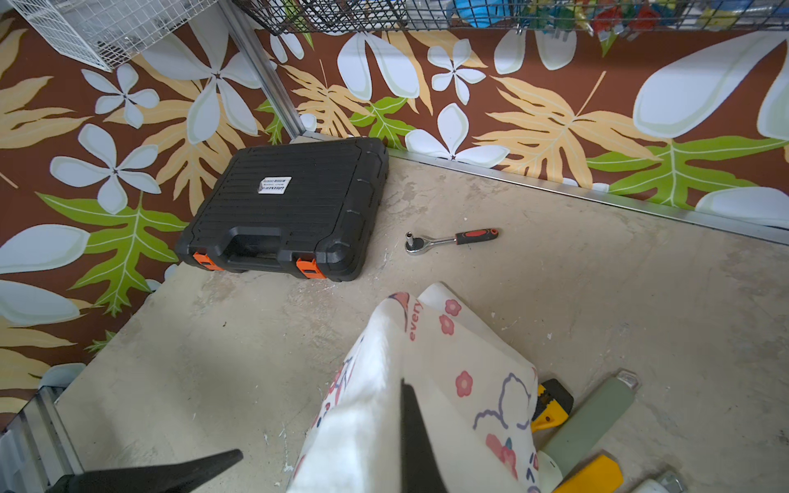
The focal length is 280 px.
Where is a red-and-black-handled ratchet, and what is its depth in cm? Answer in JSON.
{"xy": [417, 243], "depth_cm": 46.3}
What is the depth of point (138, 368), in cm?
48.8
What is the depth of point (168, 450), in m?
0.402
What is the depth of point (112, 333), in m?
0.584
